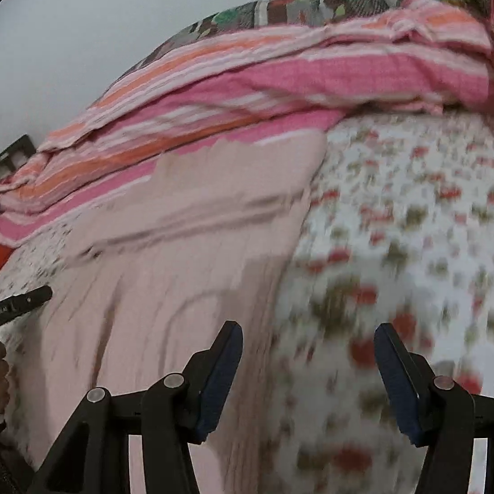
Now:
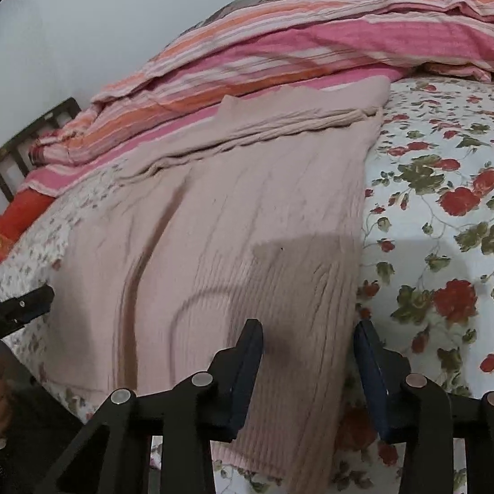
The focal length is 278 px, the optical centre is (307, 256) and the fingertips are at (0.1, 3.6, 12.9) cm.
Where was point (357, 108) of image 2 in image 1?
[281, 193]
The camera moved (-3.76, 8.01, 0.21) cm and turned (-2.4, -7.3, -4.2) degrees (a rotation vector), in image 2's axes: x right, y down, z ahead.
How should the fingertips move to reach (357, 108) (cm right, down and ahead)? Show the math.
Match in image 1: (281, 193)
Lens distortion: too large to triangulate
Depth ~ 24.7 cm
Right of the camera ~ 5.0 cm
Down from the camera ~ -14.9 cm
Offset = (right, down, depth) - fingertips = (5.0, -14.9, 24.7) - (0.1, 3.6, 12.9) = (4.9, -18.5, 11.8) cm
Between the fingers? no
